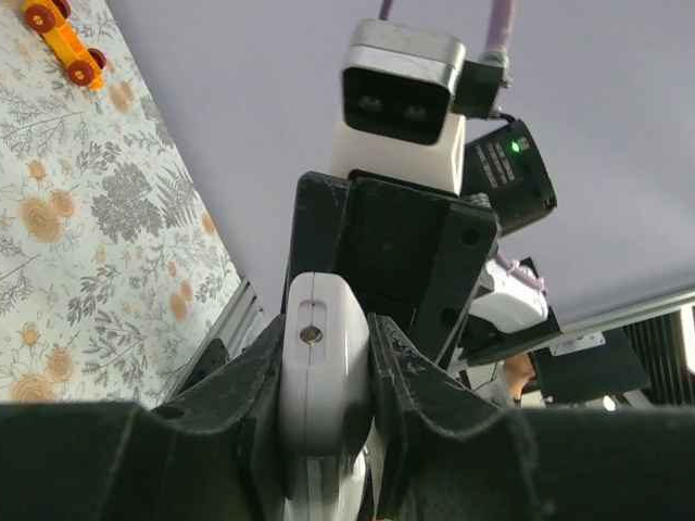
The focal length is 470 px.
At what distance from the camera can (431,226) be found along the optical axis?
195 mm

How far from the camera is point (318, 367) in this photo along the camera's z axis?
0.326 ft

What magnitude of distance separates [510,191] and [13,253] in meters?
0.41

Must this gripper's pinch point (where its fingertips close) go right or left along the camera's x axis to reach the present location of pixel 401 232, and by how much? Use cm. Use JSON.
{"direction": "right", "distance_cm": 2.6}

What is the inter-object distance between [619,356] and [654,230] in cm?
31.5

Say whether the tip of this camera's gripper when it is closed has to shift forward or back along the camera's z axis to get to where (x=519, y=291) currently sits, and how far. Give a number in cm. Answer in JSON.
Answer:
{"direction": "forward", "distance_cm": 29.7}

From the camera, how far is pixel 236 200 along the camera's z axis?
835mm

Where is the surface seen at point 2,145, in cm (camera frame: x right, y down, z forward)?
(-32.1, -10.6, 42.8)

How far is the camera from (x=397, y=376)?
93 millimetres

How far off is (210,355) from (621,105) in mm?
749

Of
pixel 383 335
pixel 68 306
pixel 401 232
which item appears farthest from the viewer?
pixel 68 306

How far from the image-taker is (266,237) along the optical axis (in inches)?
33.78

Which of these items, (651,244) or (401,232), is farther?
(651,244)

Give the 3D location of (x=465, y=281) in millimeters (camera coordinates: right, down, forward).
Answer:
(46, 8, 185)

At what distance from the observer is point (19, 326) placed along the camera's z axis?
38.2 cm

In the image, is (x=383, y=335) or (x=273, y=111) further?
(x=273, y=111)

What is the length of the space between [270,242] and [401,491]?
80.3cm

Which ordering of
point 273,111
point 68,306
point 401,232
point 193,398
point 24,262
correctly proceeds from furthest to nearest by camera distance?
point 273,111
point 68,306
point 24,262
point 401,232
point 193,398

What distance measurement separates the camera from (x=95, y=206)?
0.53 metres

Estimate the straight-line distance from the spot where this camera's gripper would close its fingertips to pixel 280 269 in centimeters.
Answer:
74.2

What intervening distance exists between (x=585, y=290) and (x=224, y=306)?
0.66 m

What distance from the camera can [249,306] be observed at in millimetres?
851

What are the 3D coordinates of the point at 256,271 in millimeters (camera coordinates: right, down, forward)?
(-171, 22, 882)

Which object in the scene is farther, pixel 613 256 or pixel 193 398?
pixel 613 256

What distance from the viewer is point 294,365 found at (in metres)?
0.10

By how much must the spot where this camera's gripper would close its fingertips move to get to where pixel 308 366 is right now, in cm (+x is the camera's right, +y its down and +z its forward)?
(-0.5, 0.2, -4.9)

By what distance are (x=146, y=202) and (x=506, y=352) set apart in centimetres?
50.4
